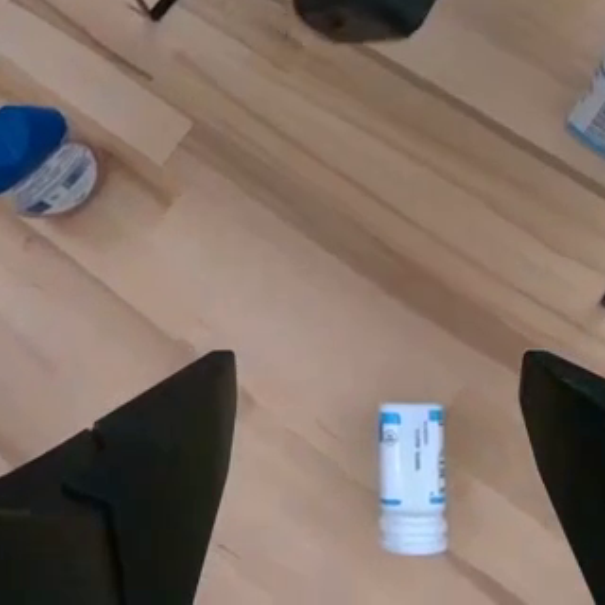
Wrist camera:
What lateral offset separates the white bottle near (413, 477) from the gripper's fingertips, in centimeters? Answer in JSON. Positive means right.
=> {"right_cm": 3.7}
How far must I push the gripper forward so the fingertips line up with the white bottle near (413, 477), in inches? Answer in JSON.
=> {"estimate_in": 7.3}
